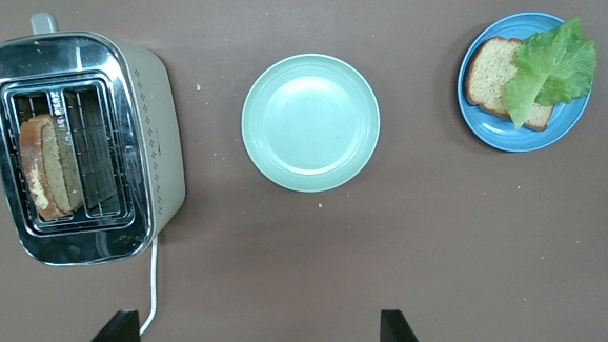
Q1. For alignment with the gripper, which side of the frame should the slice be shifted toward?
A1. right

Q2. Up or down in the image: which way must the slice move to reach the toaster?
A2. up

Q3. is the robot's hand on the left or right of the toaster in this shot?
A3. right

